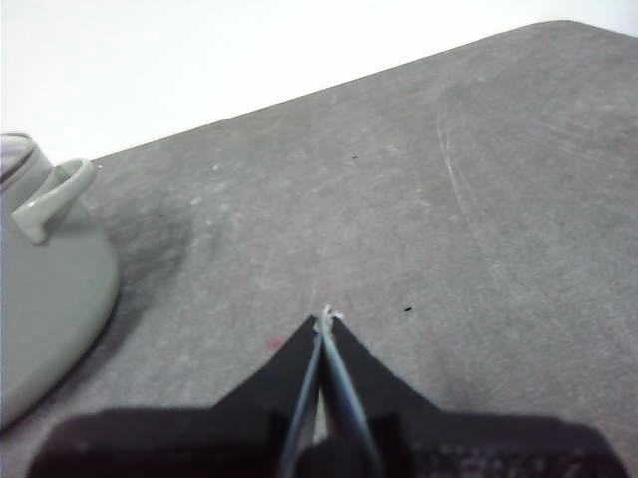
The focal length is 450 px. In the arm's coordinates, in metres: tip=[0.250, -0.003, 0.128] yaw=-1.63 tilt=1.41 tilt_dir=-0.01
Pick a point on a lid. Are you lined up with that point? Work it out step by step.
Lid: at (16, 146)
Where the gripper would land if lowered straight down: below the picture
Offset right in the picture ≈ -0.216 m
Offset up in the picture ≈ 0.205 m
Picture right, in the arm's axes = (cos(yaw), sin(yaw)) = (cos(-1.63), sin(-1.63)) = (-0.059, -0.998)
Picture up, in the arm's axes = (-sin(yaw), cos(yaw)) = (0.998, -0.059)
Move = offset right × picture right + offset up × picture up = -0.216 × (-0.059, -0.998) + 0.205 × (0.998, -0.059) = (0.217, 0.203) m
Target = tip + move = (0.250, -0.003) + (0.217, 0.203) = (0.467, 0.200) m
Length of the move = √(0.217² + 0.203²) = 0.297 m
Lined up (within 0.02 m)? 0.297 ≥ 0.02, so no
